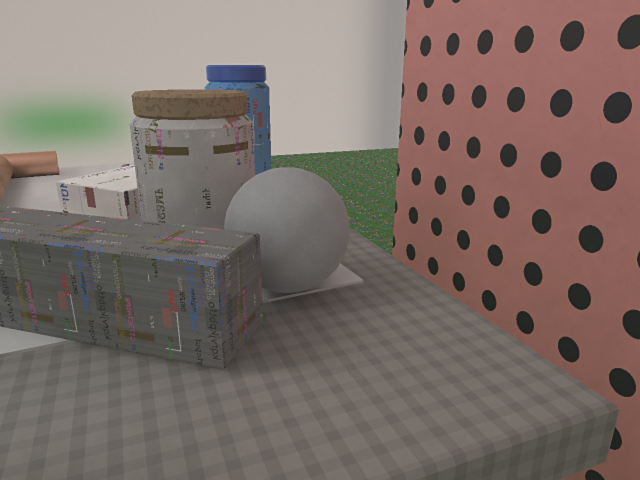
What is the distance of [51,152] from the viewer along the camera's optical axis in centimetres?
54.0

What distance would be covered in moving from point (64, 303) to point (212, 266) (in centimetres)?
7.8

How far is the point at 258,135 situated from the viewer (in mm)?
462

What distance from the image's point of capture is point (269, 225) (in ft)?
0.748

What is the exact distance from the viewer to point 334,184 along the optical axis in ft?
12.505

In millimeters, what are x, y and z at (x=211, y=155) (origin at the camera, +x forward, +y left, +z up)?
(301, 67, 52)

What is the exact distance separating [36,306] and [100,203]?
177mm

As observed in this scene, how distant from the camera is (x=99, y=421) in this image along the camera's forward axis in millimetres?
170

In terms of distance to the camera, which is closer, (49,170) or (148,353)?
(148,353)

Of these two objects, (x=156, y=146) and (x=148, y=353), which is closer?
(x=148, y=353)

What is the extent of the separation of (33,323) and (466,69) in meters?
0.518

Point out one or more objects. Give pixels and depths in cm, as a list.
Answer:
- ball [292, 226]: 22.8 cm

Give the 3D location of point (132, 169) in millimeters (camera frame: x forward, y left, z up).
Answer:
(440, 170, 64)

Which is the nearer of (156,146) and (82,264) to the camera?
(82,264)

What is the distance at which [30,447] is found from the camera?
0.158 metres

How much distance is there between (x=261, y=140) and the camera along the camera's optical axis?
1.530ft

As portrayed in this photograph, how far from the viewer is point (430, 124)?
0.647m

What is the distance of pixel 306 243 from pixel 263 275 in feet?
0.091
